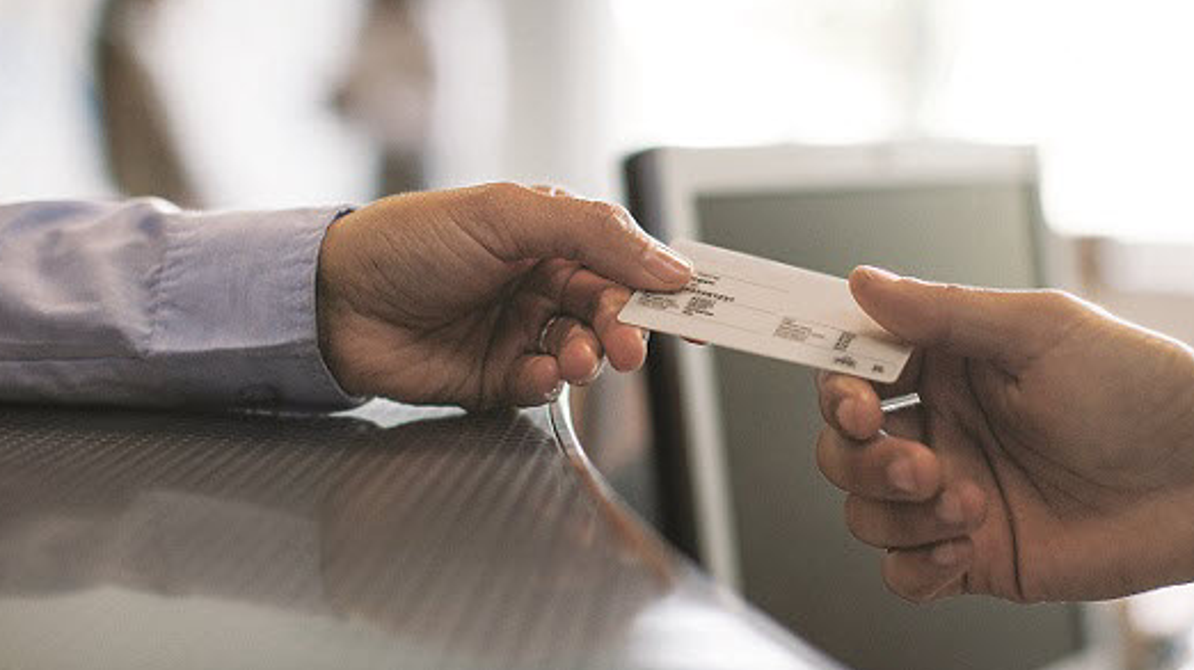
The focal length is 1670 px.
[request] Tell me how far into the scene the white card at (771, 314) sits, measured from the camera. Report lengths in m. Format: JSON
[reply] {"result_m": 0.497}
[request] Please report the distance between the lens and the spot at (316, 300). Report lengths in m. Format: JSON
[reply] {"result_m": 0.515}
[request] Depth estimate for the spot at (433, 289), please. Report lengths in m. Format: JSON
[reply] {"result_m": 0.517}
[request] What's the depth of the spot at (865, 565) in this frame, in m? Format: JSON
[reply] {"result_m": 0.668}
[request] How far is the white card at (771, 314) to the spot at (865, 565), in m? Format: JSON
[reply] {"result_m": 0.204}
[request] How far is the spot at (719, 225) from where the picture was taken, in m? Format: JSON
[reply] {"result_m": 0.637}
